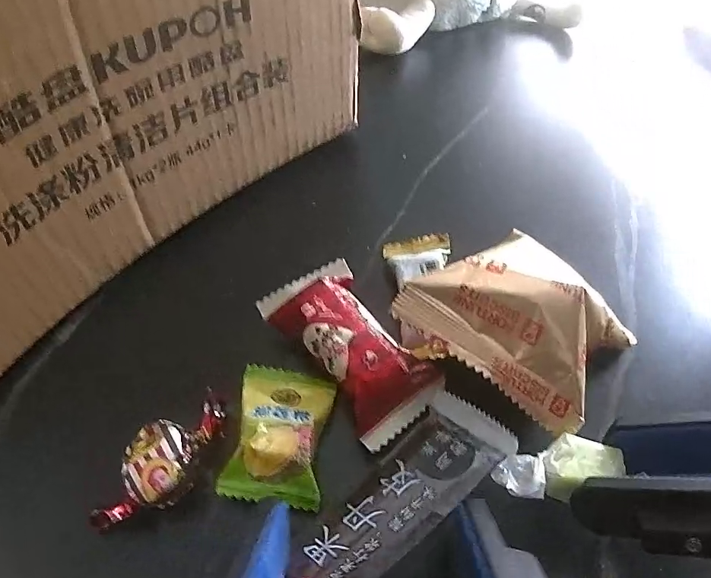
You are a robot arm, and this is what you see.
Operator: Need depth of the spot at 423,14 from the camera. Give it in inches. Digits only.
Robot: 14
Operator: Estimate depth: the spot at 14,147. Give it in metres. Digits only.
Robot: 0.12
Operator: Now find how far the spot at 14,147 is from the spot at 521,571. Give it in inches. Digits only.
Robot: 7
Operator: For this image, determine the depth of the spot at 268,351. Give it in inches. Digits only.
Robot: 7
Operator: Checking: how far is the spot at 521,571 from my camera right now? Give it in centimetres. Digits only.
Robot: 8
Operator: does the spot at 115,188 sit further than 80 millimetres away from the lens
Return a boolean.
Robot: True
